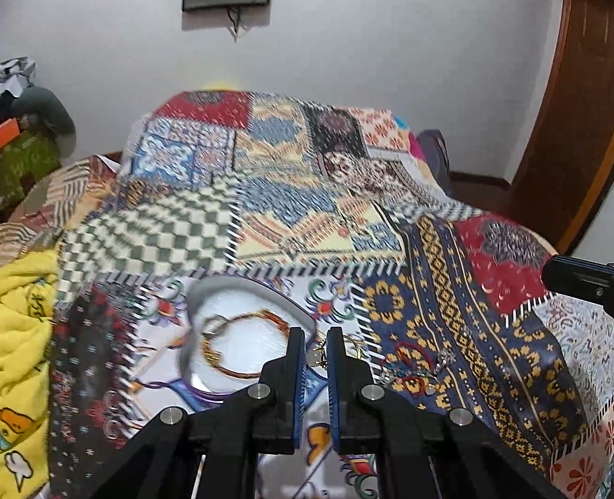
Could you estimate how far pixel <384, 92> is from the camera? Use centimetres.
About 133.1 centimetres.

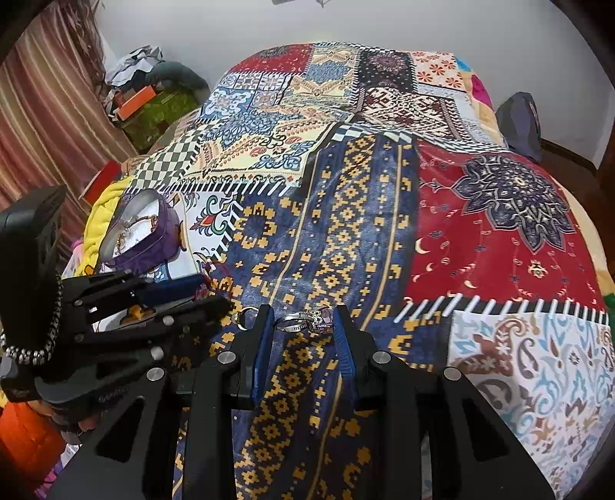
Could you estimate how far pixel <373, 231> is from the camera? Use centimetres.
About 16.6 centimetres.

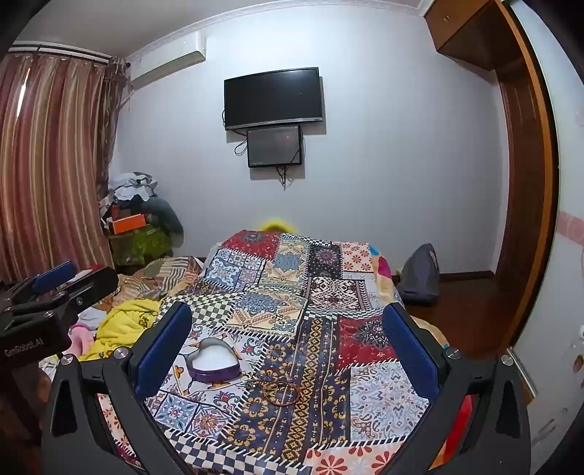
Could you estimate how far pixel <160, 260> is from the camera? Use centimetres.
About 127.3 centimetres.

